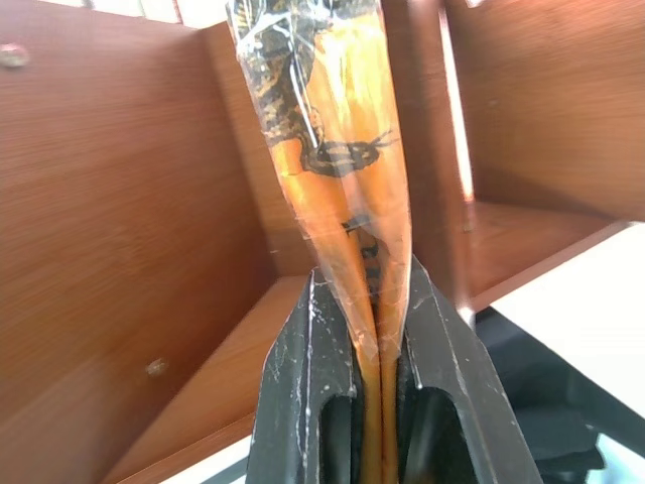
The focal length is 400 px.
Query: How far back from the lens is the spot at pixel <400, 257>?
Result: about 0.065 meters
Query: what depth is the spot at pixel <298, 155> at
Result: about 0.063 meters
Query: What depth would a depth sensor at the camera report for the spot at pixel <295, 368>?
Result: about 0.062 meters
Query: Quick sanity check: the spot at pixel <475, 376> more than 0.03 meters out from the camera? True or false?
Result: true
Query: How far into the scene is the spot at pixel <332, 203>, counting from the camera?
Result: about 0.063 meters
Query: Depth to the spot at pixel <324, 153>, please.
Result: about 0.062 meters
